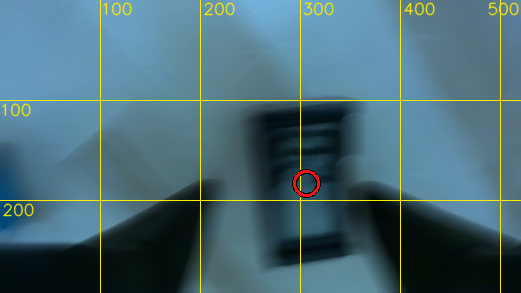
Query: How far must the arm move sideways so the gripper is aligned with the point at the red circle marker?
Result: 0.6 cm to the right.
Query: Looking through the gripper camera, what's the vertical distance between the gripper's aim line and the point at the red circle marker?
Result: 0.9 cm up.
